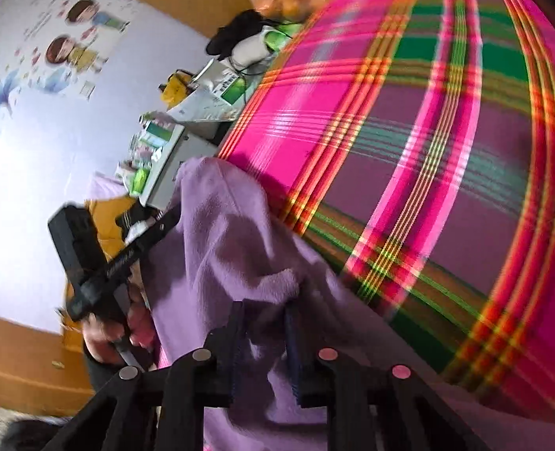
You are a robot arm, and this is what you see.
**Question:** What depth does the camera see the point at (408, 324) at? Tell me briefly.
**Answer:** Maybe 8.7 cm.

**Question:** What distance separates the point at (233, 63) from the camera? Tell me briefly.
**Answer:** Somewhere near 63.3 cm.

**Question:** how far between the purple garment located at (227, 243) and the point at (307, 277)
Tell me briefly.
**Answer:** Just about 5.4 cm.

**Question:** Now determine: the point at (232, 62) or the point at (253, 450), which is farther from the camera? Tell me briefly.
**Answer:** Looks like the point at (232, 62).

